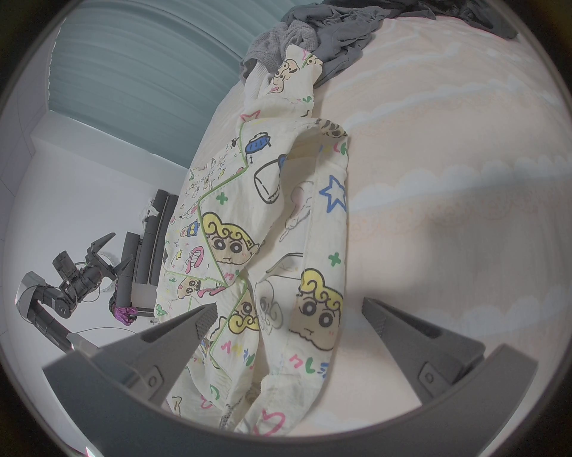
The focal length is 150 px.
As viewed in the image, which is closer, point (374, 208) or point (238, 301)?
point (374, 208)

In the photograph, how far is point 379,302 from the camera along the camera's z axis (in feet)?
0.21

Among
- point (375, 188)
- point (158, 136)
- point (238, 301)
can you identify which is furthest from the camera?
point (158, 136)

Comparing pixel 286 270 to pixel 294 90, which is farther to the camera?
pixel 294 90

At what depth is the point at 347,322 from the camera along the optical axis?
75 millimetres

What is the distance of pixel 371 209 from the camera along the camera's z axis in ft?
0.28

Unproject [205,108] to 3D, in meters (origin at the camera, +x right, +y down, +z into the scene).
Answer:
(-0.797, -1.193, 1.188)

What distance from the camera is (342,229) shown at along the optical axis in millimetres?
91

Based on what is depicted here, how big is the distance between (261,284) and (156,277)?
206.4cm

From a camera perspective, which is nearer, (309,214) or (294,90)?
(309,214)

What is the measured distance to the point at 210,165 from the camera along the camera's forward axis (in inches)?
14.14

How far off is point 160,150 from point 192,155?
1.476 feet

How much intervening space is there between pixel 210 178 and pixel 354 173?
310 mm

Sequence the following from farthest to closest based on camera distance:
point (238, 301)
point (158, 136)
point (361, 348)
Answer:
point (158, 136), point (238, 301), point (361, 348)

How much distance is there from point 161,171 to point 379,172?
96.40 inches

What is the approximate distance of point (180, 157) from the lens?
174.5 cm

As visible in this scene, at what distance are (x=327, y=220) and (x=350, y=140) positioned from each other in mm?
71

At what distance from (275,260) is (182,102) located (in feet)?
6.13

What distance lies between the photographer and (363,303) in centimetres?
7.4

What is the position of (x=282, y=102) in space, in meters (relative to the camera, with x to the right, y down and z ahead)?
(-0.003, -0.118, 0.121)

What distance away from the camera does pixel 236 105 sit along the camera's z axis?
45.4 centimetres

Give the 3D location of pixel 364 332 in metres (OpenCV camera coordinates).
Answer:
(0.042, 0.056, 0.068)

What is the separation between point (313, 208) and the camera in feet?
0.32
